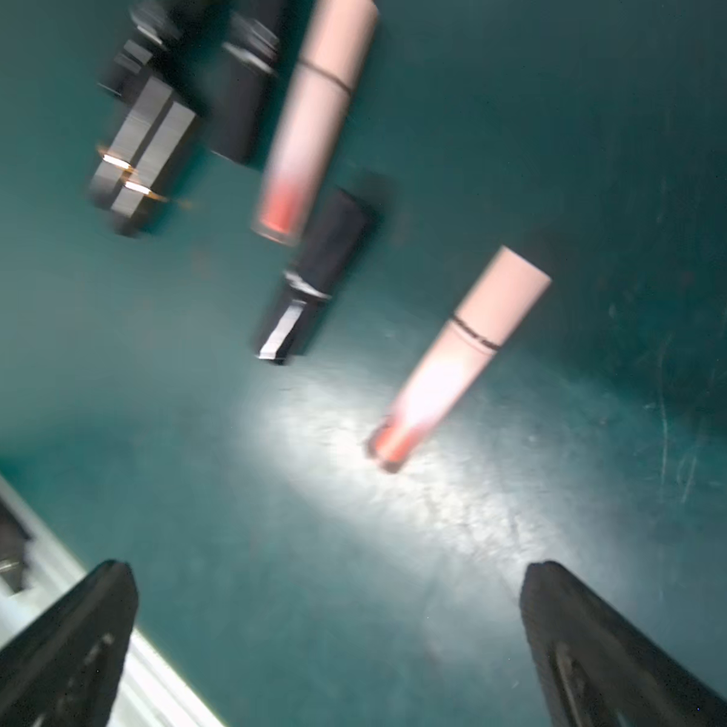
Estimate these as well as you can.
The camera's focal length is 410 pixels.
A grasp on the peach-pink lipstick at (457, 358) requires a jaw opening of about 2.0cm.
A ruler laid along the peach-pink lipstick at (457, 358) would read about 9.6cm.
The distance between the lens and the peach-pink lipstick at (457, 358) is 15.2cm.
